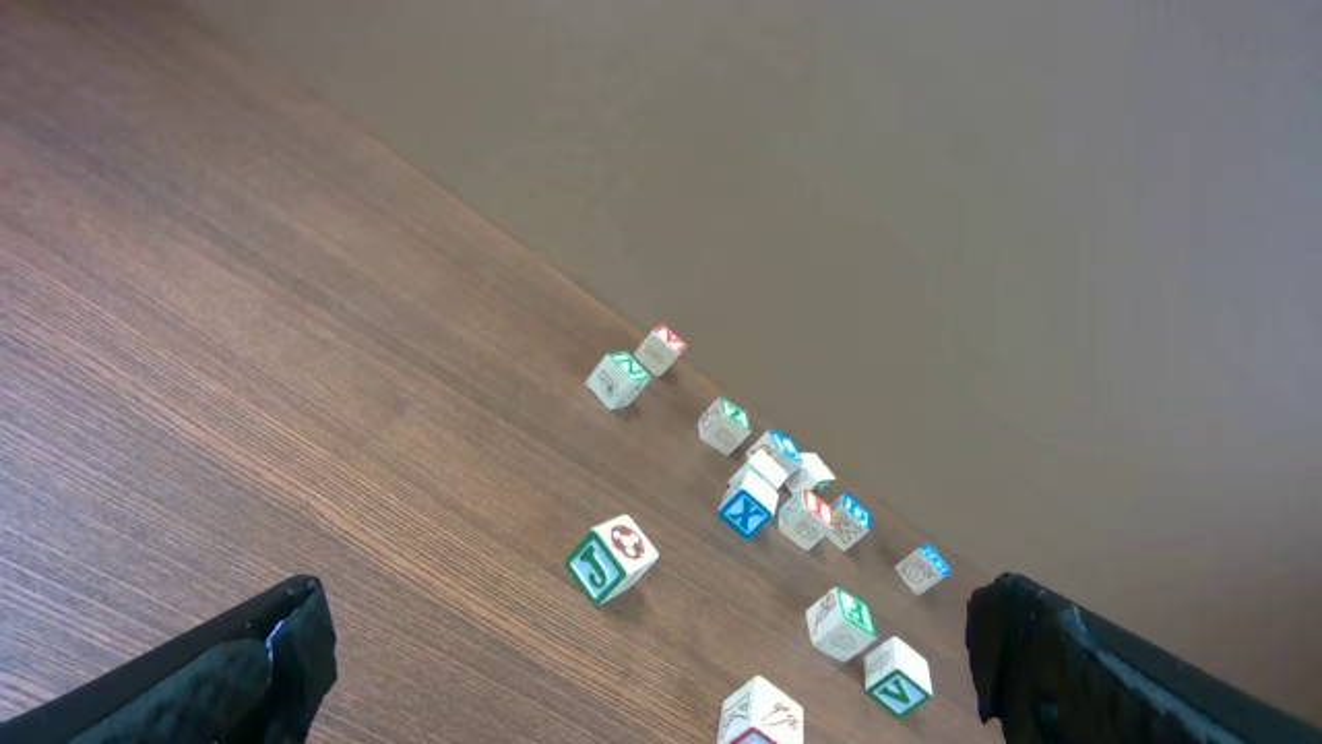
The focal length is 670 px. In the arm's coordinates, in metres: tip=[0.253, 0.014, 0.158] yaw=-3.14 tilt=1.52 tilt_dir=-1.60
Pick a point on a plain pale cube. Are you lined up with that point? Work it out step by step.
Plain pale cube: pixel (759, 711)
Where the gripper would land if lowered vertically: below the image
Error right in the image ≈ 0.163 m
Error up in the image ≈ 0.128 m
Image right, in the arm's axes = (cos(yaw), sin(yaw)) = (cos(-3.14), sin(-3.14)) = (-1.000, -0.002)
Image up, in the arm's axes = (-sin(yaw), cos(yaw)) = (0.002, -1.000)
Move = error right × image right + error up × image up = 0.163 × (-1.000, -0.002) + 0.128 × (0.002, -1.000) = (-0.163, -0.128) m
New position = tip + move = (0.253, 0.014) + (-0.163, -0.128) = (0.090, -0.114) m
Length of the move = √((-0.163)² + (-0.128)²) = 0.207 m
Lined up (within 0.02 m)? 0.207 ≥ 0.02, so no
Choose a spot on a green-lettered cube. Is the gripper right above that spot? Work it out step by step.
Green-lettered cube: pixel (616, 381)
Where the gripper would land if lowered vertically: below the image
Error right in the image ≈ 0.072 m
Error up in the image ≈ 0.355 m
Image right, in the arm's axes = (cos(yaw), sin(yaw)) = (cos(-3.14), sin(-3.14)) = (-1.000, -0.002)
Image up, in the arm's axes = (-sin(yaw), cos(yaw)) = (0.002, -1.000)
Move = error right × image right + error up × image up = 0.072 × (-1.000, -0.002) + 0.355 × (0.002, -1.000) = (-0.071, -0.355) m
New position = tip + move = (0.253, 0.014) + (-0.071, -0.355) = (0.182, -0.341) m
Length of the move = √((-0.071)² + (-0.355)²) = 0.362 m
Lined up (within 0.02 m)? 0.362 ≥ 0.02, so no
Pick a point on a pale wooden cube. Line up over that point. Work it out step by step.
Pale wooden cube: pixel (841, 629)
Where the gripper would land if lowered vertically: below the image
Error right in the image ≈ 0.251 m
Error up in the image ≈ 0.222 m
Image right, in the arm's axes = (cos(yaw), sin(yaw)) = (cos(-3.14), sin(-3.14)) = (-1.000, -0.002)
Image up, in the arm's axes = (-sin(yaw), cos(yaw)) = (0.002, -1.000)
Move = error right × image right + error up × image up = 0.251 × (-1.000, -0.002) + 0.222 × (0.002, -1.000) = (-0.251, -0.223) m
New position = tip + move = (0.253, 0.014) + (-0.251, -0.223) = (0.002, -0.209) m
Length of the move = √((-0.251)² + (-0.223)²) = 0.336 m
Lined up already (within 0.02 m)? 0.336 ≥ 0.02, so no
